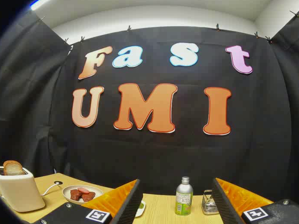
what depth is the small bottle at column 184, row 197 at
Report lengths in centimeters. 40.4 cm.
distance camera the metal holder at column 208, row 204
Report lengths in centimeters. 39.4 cm.
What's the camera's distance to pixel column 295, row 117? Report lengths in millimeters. 539 mm.
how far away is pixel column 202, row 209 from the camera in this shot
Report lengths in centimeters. 40.6 cm.
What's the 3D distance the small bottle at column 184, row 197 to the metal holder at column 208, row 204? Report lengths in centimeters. 11.9 cm.
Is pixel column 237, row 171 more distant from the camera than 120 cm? No.
